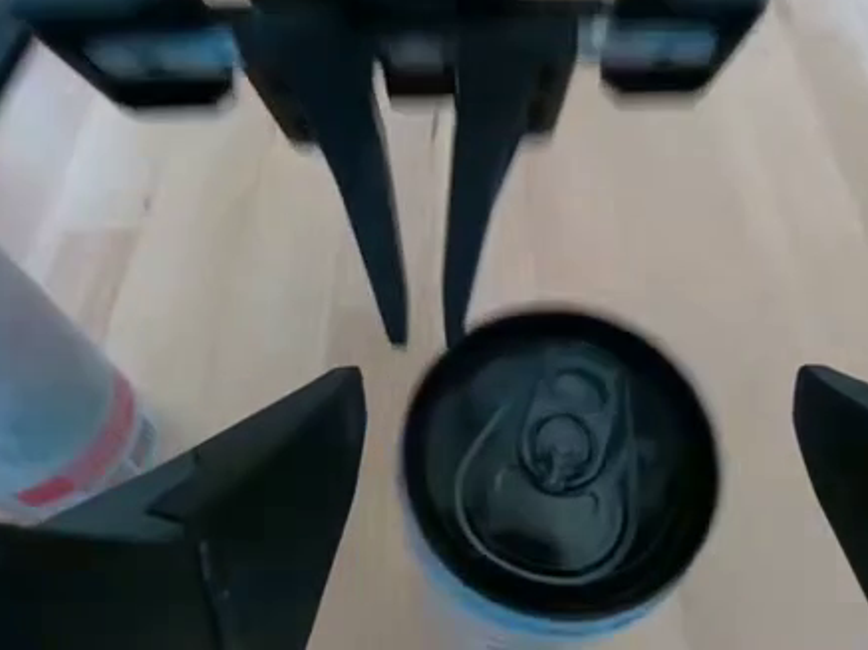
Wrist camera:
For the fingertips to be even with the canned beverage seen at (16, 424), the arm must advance 54 mm.
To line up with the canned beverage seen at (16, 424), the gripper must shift left.
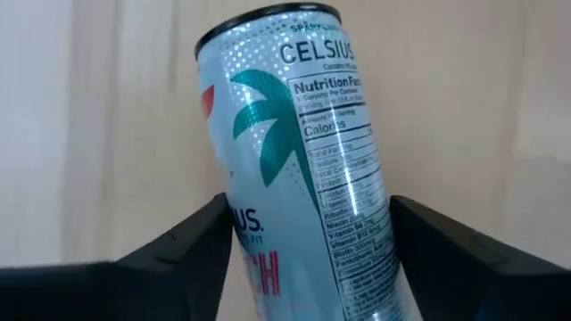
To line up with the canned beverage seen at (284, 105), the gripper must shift left.
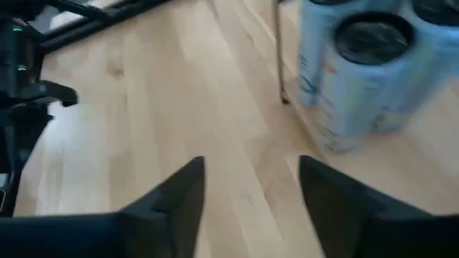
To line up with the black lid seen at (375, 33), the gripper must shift right.
